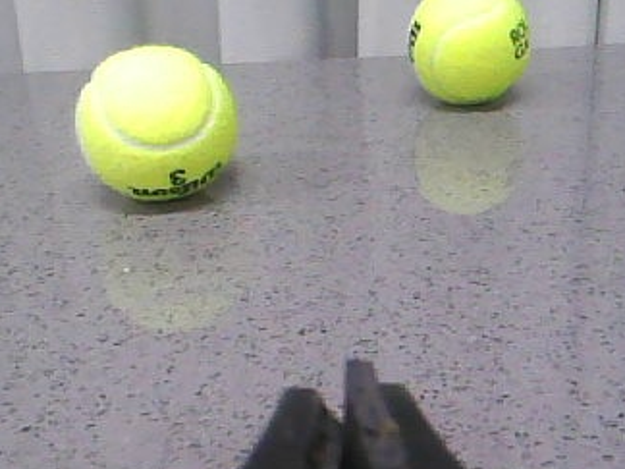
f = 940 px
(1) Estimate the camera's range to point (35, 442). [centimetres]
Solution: 26.1 cm
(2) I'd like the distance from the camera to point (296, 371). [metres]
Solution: 0.285 m
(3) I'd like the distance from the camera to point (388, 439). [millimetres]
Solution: 101 mm
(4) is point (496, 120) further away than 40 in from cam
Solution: no
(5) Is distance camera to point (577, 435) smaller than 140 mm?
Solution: no
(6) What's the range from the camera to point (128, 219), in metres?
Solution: 0.403 m
